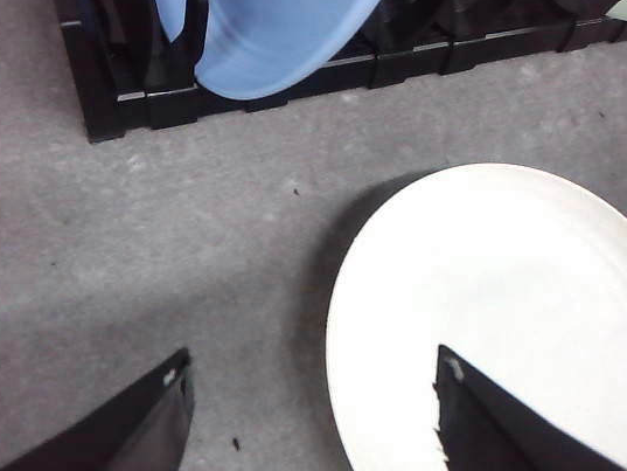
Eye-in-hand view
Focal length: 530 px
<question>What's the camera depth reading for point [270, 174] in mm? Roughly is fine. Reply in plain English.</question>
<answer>281 mm, roughly.</answer>
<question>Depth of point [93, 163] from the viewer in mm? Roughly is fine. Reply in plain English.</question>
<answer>I'd estimate 260 mm.</answer>
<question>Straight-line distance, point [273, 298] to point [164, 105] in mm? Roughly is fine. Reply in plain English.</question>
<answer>About 109 mm apart.</answer>
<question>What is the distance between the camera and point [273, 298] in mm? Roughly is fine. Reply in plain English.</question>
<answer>I'd say 258 mm.</answer>
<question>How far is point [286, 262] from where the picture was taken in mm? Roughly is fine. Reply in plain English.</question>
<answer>Its depth is about 266 mm.</answer>
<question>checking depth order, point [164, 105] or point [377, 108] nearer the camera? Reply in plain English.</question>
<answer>Pretty sure it's point [164, 105].</answer>
